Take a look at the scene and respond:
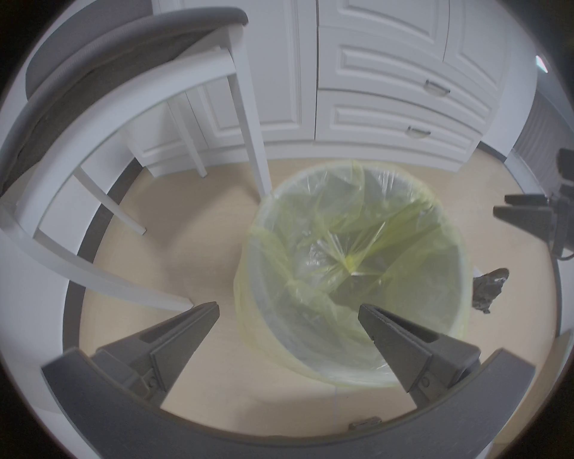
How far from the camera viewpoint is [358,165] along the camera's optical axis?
17.2 centimetres

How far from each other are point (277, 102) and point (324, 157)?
0.27 m

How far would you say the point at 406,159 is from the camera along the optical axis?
0.53 metres

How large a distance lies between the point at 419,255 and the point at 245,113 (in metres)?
0.31

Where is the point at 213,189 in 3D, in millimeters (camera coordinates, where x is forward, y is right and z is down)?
(525, -267, -149)

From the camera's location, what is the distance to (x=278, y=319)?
10.2cm

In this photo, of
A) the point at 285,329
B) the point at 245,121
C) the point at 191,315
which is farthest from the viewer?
the point at 245,121

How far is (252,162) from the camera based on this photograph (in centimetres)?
28.7

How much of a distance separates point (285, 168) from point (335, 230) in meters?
0.41

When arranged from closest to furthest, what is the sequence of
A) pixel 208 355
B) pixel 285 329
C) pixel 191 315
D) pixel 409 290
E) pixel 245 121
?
pixel 191 315
pixel 285 329
pixel 409 290
pixel 245 121
pixel 208 355

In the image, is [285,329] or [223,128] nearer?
[285,329]

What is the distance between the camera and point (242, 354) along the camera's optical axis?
26.8cm

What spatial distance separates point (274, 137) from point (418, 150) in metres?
0.59

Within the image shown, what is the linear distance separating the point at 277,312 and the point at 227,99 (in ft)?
1.84

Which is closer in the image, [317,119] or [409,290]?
[409,290]

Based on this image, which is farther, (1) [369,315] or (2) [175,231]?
(2) [175,231]

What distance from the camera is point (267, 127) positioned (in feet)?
1.52

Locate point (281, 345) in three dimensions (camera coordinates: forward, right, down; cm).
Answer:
(9.0, -0.4, 7.8)

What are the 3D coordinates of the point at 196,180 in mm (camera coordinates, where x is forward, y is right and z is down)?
(566, -370, -204)

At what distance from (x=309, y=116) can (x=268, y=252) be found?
49.0cm

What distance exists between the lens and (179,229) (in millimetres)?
443

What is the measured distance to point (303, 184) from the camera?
170mm

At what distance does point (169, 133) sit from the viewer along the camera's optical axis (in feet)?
1.44
